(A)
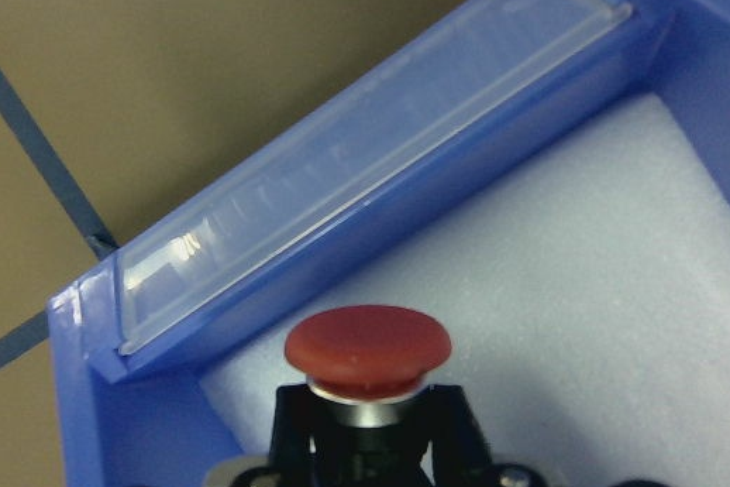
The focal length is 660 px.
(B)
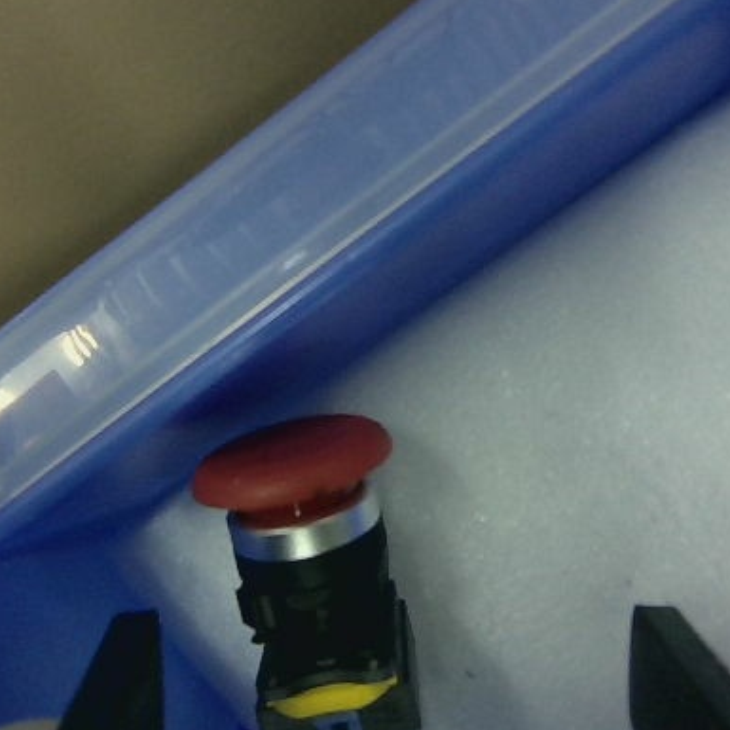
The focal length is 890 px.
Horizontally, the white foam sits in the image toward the right.
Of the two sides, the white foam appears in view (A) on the right.
